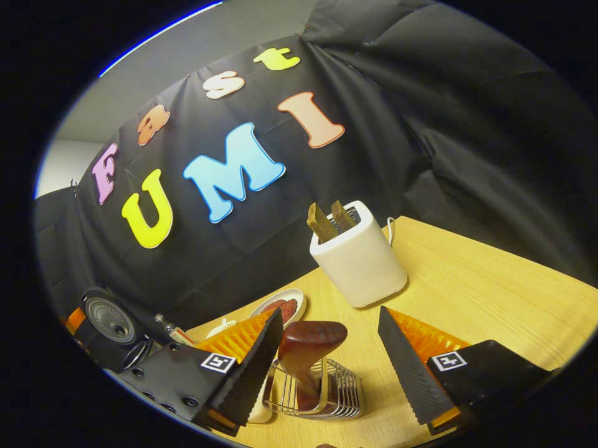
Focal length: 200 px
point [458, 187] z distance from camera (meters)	0.50
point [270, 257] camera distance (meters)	0.74
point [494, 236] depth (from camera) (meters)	0.42
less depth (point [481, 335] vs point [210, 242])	point [481, 335]
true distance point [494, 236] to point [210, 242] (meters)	1.05
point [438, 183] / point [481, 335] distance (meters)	0.65
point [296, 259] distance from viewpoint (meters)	0.75
